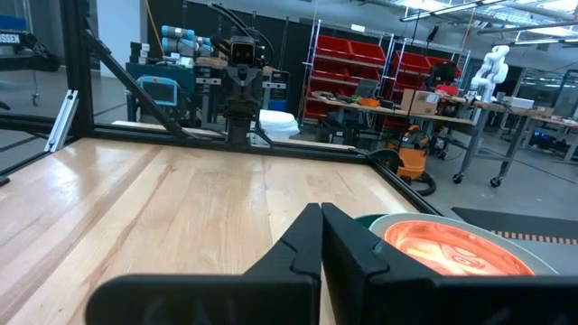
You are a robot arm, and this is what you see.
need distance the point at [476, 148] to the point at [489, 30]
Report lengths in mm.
2601 millimeters
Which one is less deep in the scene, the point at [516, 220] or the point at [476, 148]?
That's the point at [516, 220].
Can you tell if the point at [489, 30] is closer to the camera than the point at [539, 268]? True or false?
false
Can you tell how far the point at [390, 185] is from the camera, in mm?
About 683 millimeters.
